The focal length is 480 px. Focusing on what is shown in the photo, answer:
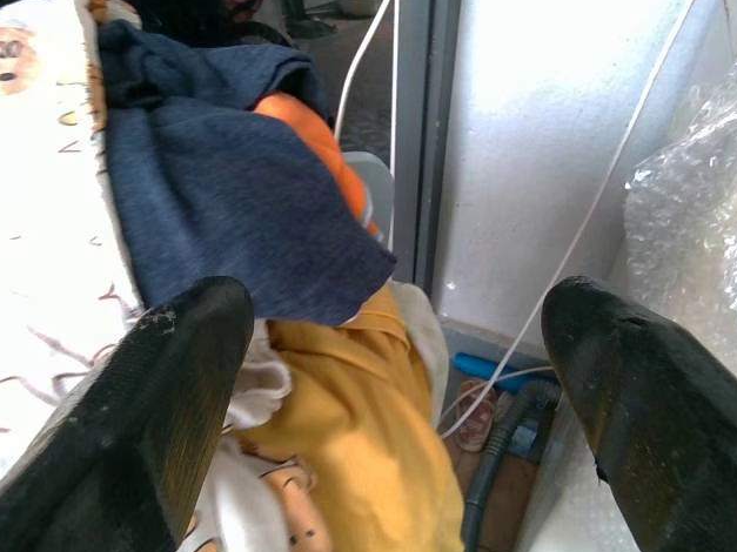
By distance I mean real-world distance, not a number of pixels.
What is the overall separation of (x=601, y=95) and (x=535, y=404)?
1.969 feet

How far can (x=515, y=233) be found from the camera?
0.871m

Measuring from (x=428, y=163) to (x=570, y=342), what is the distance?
30.27 inches

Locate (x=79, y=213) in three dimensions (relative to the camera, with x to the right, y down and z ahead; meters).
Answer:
(-0.094, -0.020, 0.156)

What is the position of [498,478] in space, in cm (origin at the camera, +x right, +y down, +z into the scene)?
(24.5, 38.1, 89.7)

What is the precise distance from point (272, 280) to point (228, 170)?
0.143 ft

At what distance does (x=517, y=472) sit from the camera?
0.900 m

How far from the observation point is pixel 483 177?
849 mm

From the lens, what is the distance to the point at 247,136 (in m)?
0.181

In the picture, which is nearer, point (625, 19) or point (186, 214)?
point (186, 214)

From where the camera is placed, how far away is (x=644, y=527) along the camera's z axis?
0.228ft

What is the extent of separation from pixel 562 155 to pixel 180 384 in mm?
807

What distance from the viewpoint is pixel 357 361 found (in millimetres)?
271

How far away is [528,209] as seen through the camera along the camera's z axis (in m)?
0.839

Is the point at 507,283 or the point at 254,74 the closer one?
the point at 254,74

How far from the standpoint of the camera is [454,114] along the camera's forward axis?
81.2 cm

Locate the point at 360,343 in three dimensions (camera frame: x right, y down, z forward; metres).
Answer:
(-0.005, 0.042, 0.294)

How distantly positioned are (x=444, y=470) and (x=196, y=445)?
0.201 m

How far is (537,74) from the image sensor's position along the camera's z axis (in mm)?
728

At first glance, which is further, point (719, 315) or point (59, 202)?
point (719, 315)

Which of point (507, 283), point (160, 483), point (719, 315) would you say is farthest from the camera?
point (507, 283)

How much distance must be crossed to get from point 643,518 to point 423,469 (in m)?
0.177

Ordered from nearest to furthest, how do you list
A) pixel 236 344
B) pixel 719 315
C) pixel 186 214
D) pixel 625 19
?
1. pixel 236 344
2. pixel 186 214
3. pixel 719 315
4. pixel 625 19
